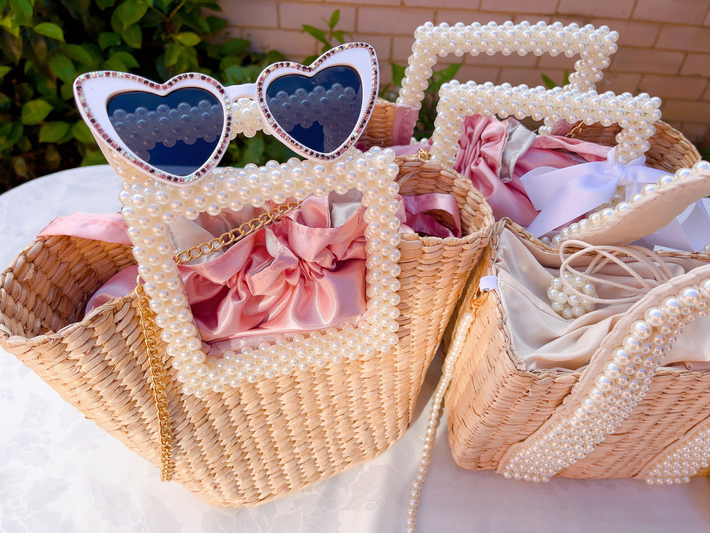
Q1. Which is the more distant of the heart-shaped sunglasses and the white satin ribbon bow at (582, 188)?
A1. The white satin ribbon bow, I'd say.

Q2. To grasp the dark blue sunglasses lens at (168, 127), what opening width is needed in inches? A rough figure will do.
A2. Roughly 2 inches.

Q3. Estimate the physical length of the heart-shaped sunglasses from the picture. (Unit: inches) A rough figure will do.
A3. around 5 inches

